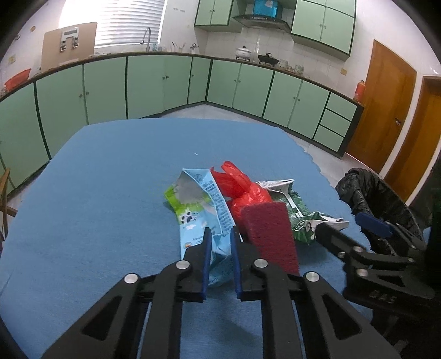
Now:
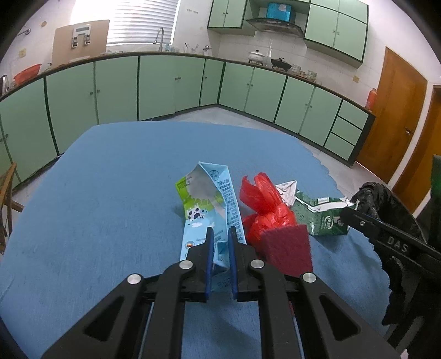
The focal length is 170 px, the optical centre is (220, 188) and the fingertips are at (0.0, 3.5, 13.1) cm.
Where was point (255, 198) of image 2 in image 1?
[228, 184]
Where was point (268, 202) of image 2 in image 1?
[241, 184]
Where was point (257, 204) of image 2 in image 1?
[231, 189]
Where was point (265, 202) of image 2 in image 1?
[238, 186]
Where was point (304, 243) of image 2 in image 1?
[284, 219]
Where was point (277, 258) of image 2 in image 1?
[256, 232]
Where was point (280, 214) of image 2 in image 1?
[255, 192]
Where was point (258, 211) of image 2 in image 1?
[234, 195]
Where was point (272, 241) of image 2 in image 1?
[250, 217]
